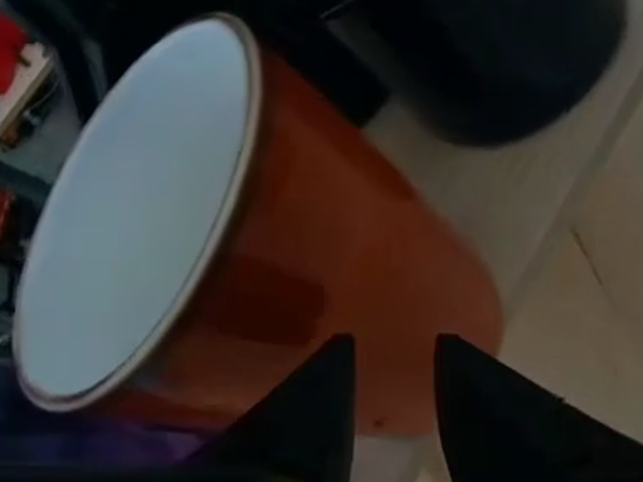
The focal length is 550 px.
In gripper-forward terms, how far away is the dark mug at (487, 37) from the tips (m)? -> 0.090 m
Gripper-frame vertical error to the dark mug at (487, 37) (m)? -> Up 0.066 m
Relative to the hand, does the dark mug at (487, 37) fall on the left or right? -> Right
